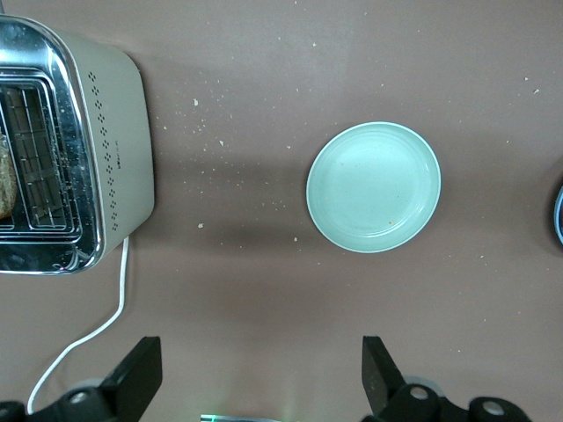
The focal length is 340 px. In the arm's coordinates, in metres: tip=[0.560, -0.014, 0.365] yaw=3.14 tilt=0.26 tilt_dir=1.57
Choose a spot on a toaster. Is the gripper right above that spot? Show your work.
Toaster: at (89, 158)
Spot straight below the gripper: (276, 172)
Error right in the image: about -0.176 m
Error up in the image: about 0.059 m
Image right, in the arm's axes = (cos(yaw), sin(yaw)) = (cos(3.14), sin(3.14)) = (-1.000, 0.002)
Image up, in the arm's axes = (-sin(yaw), cos(yaw)) = (-0.002, -1.000)
Move = error right * image right + error up * image up = -0.176 * (-1.000, 0.002) + 0.059 * (-0.002, -1.000) = (0.176, -0.059) m
Target = tip + move = (0.560, -0.014) + (0.176, -0.059) = (0.736, -0.073) m
Length of the move = sqrt(0.176^2 + (-0.059)^2) = 0.186 m
Lined up (within 0.02 m)? 0.186 >= 0.02, so no
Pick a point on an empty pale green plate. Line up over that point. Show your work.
Empty pale green plate: at (373, 186)
Spot straight below the gripper: (276, 172)
Error right in the image: about 0.147 m
Error up in the image: about -0.024 m
Image right, in the arm's axes = (cos(yaw), sin(yaw)) = (cos(3.14), sin(3.14)) = (-1.000, 0.002)
Image up, in the arm's axes = (-sin(yaw), cos(yaw)) = (-0.002, -1.000)
Move = error right * image right + error up * image up = 0.147 * (-1.000, 0.002) + (-0.024) * (-0.002, -1.000) = (-0.147, 0.024) m
Target = tip + move = (0.560, -0.014) + (-0.147, 0.024) = (0.413, 0.010) m
Length of the move = sqrt((-0.147)^2 + 0.024^2) = 0.149 m
Lined up to begin with (within 0.02 m)? 0.149 >= 0.02, so no
